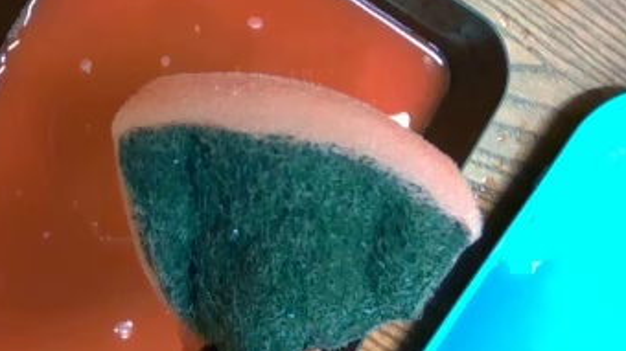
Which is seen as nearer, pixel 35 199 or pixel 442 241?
pixel 442 241

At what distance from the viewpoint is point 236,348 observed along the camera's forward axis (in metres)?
0.078

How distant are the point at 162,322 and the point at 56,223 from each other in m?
0.063

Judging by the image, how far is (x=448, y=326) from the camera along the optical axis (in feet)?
0.909

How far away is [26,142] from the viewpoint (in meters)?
0.232

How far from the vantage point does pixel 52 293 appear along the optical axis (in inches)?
9.53

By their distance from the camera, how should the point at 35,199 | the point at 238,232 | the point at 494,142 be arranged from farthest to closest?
the point at 494,142 > the point at 35,199 > the point at 238,232

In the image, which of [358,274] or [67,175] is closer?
[358,274]

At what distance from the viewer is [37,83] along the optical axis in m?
0.231

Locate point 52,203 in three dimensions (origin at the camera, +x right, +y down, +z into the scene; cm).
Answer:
(-10.8, 1.1, 23.8)

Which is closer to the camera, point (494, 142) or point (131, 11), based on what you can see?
point (131, 11)

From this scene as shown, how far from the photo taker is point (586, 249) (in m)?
0.303

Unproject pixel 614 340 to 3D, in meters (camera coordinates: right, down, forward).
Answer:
(0.147, 0.082, 0.312)

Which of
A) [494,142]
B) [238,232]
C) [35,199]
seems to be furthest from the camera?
[494,142]

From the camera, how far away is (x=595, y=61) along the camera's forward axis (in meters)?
0.298

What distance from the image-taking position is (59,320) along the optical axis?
0.244 metres

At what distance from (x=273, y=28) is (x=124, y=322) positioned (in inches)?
5.56

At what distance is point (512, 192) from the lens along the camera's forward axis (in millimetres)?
295

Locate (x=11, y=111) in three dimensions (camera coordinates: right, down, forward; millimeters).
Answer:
(-122, -26, 229)

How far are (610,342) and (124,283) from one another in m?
0.237

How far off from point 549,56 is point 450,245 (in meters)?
0.231

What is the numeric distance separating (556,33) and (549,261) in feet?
0.354
